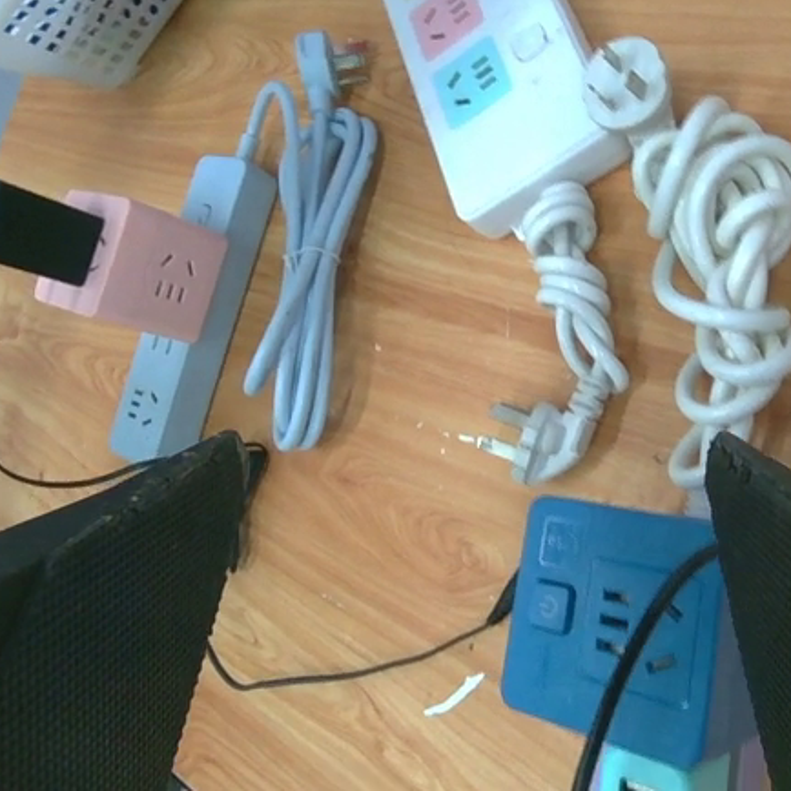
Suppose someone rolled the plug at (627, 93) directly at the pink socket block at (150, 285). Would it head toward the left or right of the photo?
Left.
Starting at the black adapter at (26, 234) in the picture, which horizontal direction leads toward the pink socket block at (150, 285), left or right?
Right.
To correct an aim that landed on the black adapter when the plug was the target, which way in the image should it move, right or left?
Right.
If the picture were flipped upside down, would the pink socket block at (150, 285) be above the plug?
Yes.
